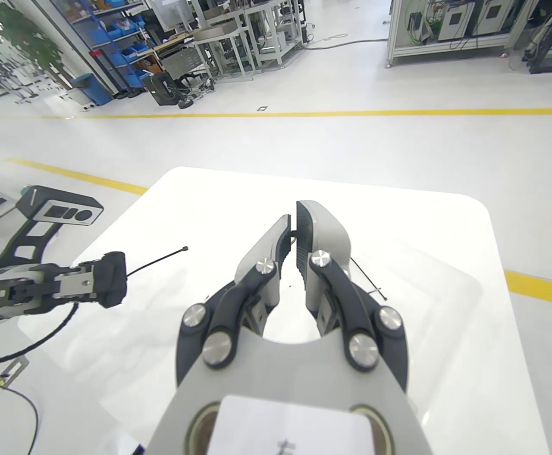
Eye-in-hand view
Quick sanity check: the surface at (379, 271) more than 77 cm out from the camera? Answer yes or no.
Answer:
No
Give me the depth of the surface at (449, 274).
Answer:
Approx. 34.5 cm
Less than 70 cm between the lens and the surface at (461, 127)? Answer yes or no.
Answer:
No
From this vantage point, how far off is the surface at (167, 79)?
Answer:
Approx. 320.6 cm
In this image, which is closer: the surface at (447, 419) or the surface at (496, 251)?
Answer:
The surface at (447, 419)
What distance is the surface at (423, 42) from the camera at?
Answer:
Approx. 229.6 cm
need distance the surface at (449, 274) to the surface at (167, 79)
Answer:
Approx. 438.2 cm
